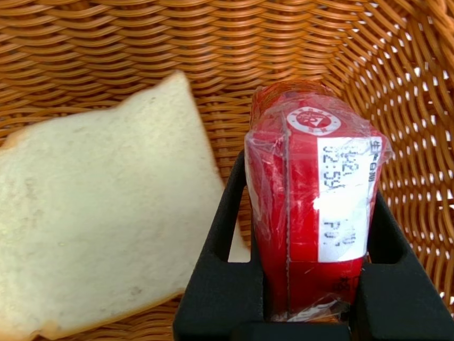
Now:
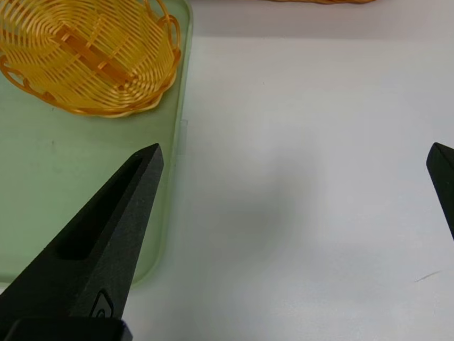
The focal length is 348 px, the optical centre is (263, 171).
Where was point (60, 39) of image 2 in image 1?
out of view
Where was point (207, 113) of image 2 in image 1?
out of view
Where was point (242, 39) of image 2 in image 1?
out of view
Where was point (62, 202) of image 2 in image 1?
out of view
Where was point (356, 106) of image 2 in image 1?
out of view
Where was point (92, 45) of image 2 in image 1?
out of view
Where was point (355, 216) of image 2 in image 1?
out of view
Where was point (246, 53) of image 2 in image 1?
out of view
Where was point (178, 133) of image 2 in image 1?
out of view
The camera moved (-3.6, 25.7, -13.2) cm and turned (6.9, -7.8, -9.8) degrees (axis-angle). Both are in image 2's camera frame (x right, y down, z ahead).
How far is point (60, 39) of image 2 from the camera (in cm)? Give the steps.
In image 1: out of view, so can't triangulate
Estimated depth ≈ 29.6 cm
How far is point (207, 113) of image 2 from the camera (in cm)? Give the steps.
In image 1: out of view, so can't triangulate
Estimated depth ≈ 29.6 cm
